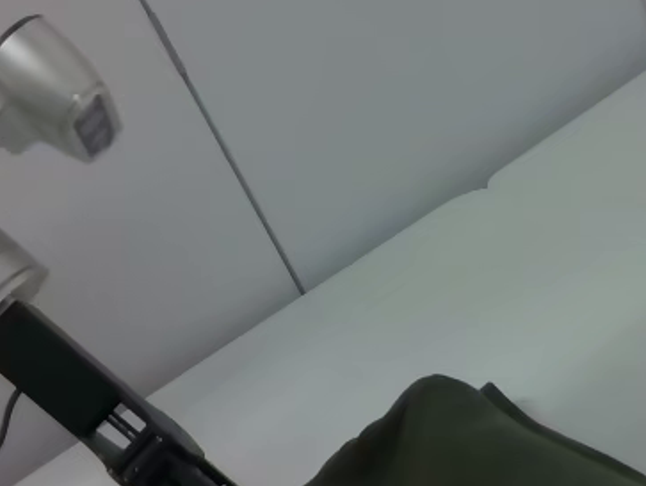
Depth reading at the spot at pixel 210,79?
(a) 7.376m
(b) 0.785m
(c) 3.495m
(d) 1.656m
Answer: (b)
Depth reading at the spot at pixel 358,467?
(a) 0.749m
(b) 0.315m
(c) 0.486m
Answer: (c)
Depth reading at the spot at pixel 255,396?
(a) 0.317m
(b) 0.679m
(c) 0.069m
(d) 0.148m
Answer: (b)
